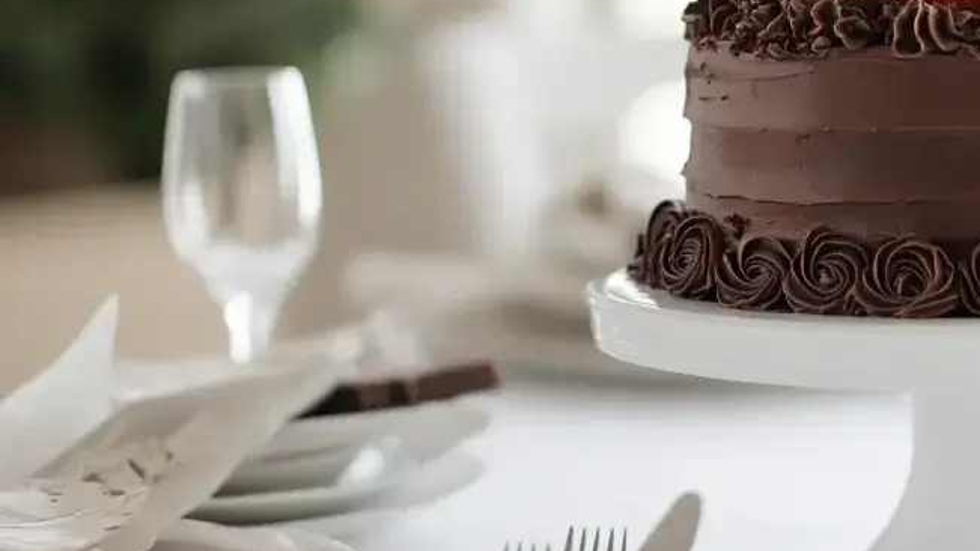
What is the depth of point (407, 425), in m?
1.38
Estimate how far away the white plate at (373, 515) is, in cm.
138.9
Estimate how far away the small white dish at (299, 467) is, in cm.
137.9
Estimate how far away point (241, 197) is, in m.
1.52
